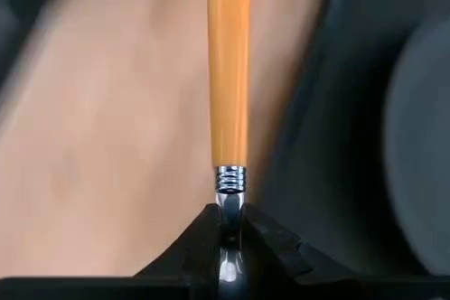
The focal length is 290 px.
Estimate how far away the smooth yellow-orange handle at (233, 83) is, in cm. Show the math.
Real size ≈ 1.4 cm
Edge pixels: (210, 83), (248, 83)
Apparent size = 248 − 210 = 38 px
Distance from the camera = focal length × real size ÷ apparent size = 290 × 1.4 ÷ 38 = 10.7 cm
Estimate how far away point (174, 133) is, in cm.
20.3
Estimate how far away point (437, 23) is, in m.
0.217
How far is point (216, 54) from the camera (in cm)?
10.5
